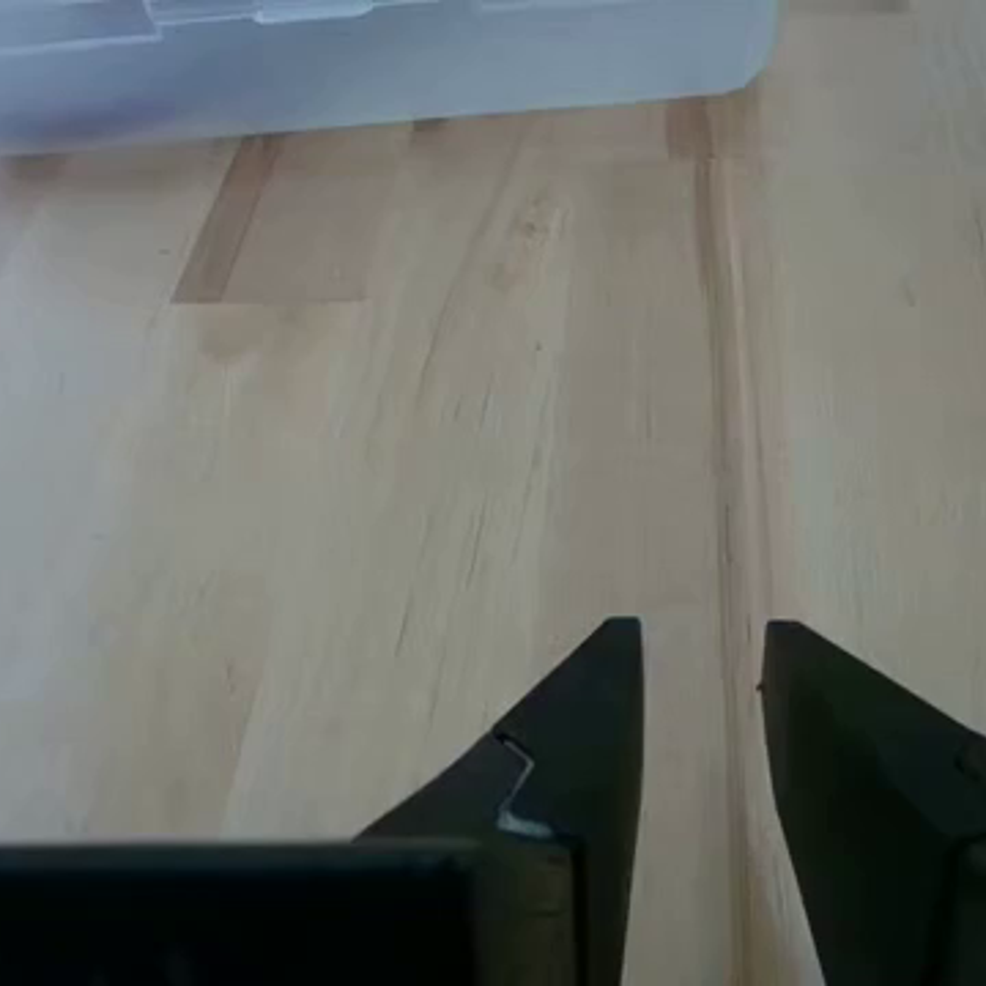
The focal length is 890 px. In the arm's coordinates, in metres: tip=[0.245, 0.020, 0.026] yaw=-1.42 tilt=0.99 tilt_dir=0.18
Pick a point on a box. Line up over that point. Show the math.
Box: at (310, 67)
Where the gripper would land: (699, 760)
Error right in the picture ≈ -0.086 m
Error up in the picture ≈ 0.162 m
Picture right, in the arm's axes = (cos(yaw), sin(yaw)) = (cos(-1.42), sin(-1.42)) = (0.150, -0.989)
Picture up, in the arm's axes = (-sin(yaw), cos(yaw)) = (0.989, 0.150)
Move = error right × picture right + error up × picture up = -0.086 × (0.150, -0.989) + 0.162 × (0.989, 0.150) = (0.147, 0.109) m
Target = tip + move = (0.245, 0.020) + (0.147, 0.109) = (0.392, 0.129) m
Distance to move = √(0.147² + 0.109²) = 0.183 m
Already lined up (within 0.02 m)? 0.183 ≥ 0.02, so no
